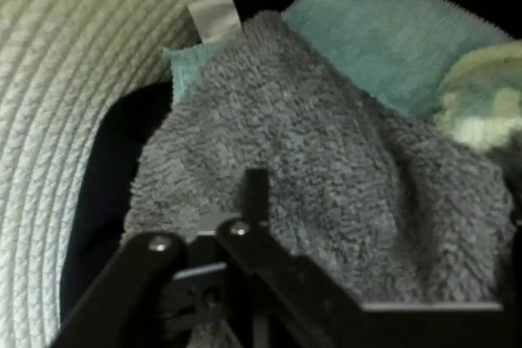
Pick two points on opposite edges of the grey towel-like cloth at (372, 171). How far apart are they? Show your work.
True size ~ 12.0 cm
Edges: (168, 117), (510, 208)
Apparent size = sqrt((510 - 168)**2 + (208 - 117)**2) = 354 px
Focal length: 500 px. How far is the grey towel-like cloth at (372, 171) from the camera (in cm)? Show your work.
Depth = focal length * true size / apparent size = 500 * 12.0 / 354 = 16.9 cm
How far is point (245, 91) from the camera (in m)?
0.18
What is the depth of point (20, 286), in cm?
23.7
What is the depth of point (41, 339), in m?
0.25
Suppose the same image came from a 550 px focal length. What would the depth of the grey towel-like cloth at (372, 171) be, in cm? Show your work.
Depth = focal length * true size / apparent size = 550 * 12.0 / 354 = 18.6 cm
